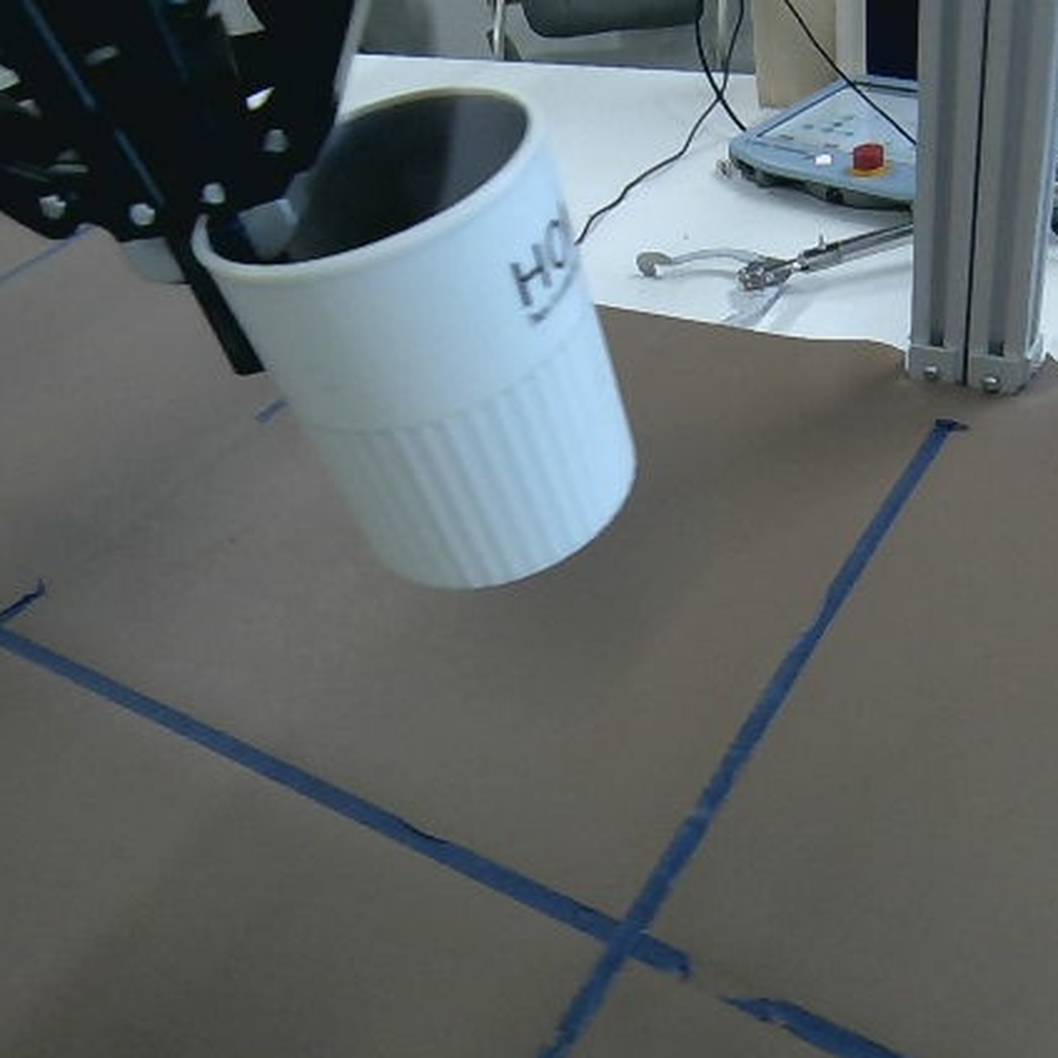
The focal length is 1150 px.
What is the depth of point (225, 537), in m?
0.65
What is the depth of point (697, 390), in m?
0.68
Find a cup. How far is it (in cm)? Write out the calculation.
Location: (425, 333)
Opposite edges: (302, 428), (581, 262)
Span in the image = √((581 − 302)² + (428 − 262)²) = 325 px
True span ≈ 8.7 cm
Depth = focal length × true span ÷ span in the image = 1150 × 8.7 ÷ 325 = 30.8 cm
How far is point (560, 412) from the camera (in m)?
0.32
